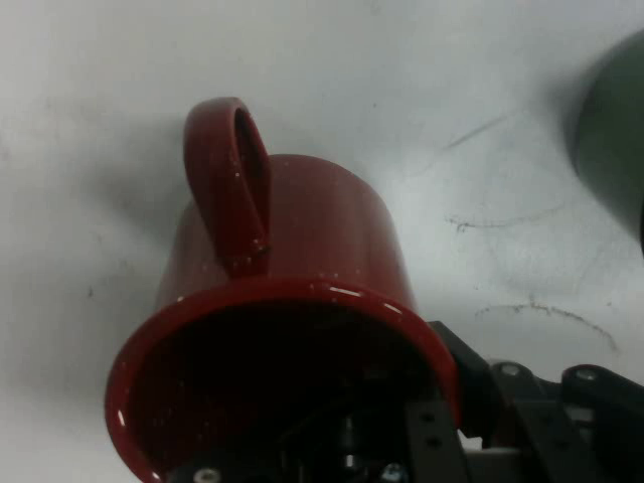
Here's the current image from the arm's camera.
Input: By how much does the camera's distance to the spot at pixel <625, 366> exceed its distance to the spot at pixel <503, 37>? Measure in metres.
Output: Approx. 0.06 m
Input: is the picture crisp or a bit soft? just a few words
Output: a bit soft and grainy
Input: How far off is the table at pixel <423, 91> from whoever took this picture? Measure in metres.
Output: Approx. 0.23 m
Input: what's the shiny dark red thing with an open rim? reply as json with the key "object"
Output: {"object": "mug"}
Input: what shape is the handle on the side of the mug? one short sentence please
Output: it's a curved loop.
